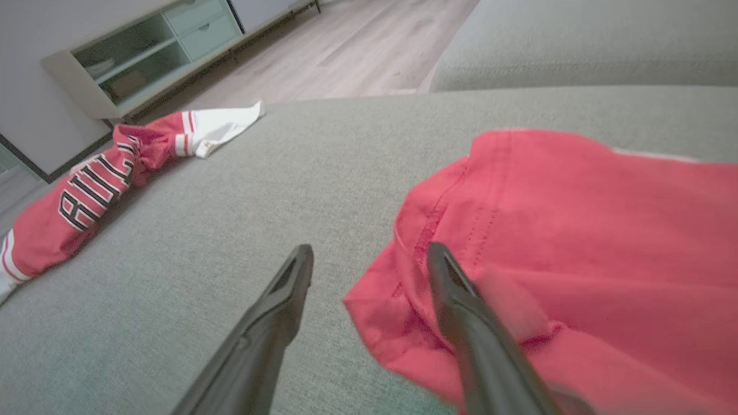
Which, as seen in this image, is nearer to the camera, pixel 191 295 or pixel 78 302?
pixel 191 295

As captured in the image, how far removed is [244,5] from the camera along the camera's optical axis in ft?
6.80

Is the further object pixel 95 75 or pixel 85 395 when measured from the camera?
pixel 95 75

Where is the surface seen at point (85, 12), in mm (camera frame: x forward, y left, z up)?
(1641, 1593, 1101)

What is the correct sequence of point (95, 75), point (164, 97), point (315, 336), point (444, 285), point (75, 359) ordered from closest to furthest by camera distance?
point (444, 285) → point (315, 336) → point (75, 359) → point (95, 75) → point (164, 97)

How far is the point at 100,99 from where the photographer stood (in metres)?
1.54

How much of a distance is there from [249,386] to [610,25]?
21.92 inches

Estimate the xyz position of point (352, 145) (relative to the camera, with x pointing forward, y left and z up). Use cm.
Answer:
(29.1, 1.6, 5.9)

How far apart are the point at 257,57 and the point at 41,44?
3.884 ft

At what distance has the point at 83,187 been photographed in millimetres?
310

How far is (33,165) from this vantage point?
1.55 meters

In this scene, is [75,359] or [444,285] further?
[75,359]

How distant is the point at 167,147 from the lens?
1.167ft

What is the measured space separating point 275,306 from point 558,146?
0.14 meters

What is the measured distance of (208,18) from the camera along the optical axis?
6.220ft

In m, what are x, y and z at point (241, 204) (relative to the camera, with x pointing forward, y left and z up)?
(0.267, 0.114, 0.003)

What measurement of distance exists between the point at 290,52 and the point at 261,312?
7.591 ft

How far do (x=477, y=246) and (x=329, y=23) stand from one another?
2.71 m

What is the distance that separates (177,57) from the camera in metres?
1.87

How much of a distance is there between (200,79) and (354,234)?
2.56 metres

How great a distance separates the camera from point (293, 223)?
23.0 centimetres

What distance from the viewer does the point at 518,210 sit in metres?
0.12

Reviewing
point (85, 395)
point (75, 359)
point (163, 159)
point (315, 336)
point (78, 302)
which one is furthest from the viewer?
point (163, 159)
